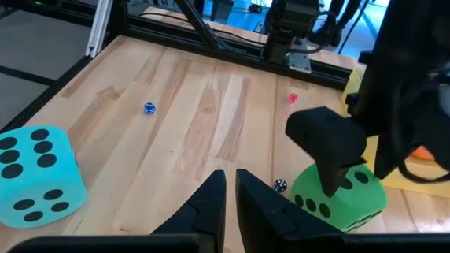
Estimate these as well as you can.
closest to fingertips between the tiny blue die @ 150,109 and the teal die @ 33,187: The teal die.
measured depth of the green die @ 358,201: 277mm.
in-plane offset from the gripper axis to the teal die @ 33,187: 176mm left, 69mm down.
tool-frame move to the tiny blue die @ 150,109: 111mm left, 46mm down, 322mm forward.
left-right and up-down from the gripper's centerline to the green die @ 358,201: 150mm right, 104mm down.
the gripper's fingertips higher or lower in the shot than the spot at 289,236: Higher.
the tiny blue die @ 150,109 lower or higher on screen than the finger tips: Higher.
